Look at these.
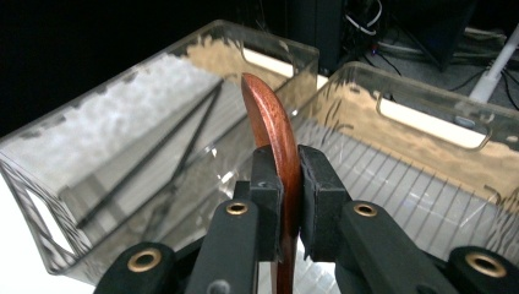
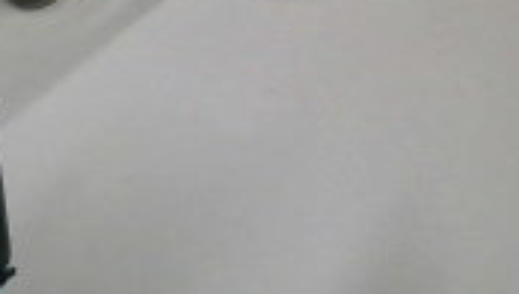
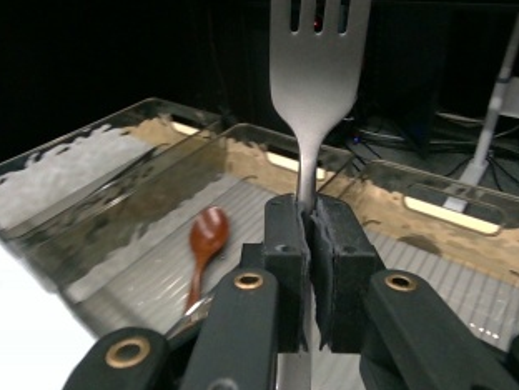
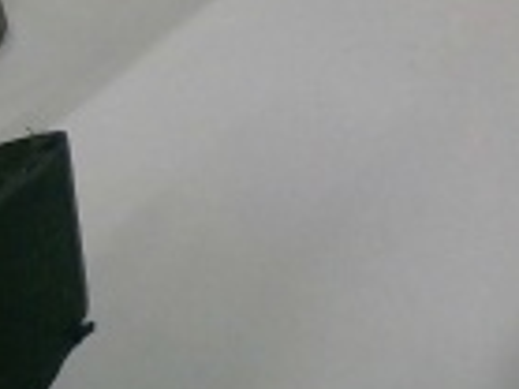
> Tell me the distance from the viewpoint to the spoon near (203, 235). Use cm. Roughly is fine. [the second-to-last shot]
37 centimeters
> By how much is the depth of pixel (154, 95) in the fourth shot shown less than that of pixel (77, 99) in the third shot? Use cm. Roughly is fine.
74 centimeters
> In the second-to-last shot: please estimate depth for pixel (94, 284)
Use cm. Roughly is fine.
36 centimeters
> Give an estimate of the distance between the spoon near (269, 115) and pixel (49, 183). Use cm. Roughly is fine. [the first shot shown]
28 centimeters
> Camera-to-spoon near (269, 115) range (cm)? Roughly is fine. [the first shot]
9 centimeters
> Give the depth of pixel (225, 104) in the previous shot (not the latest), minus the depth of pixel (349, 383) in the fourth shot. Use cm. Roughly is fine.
145 centimeters
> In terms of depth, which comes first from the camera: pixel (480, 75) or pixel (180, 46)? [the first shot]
Pixel (180, 46)
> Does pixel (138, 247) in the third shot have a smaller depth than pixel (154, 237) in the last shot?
No
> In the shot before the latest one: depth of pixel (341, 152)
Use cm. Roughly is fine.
37 centimeters
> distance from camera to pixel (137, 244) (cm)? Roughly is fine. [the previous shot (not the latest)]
37 centimeters
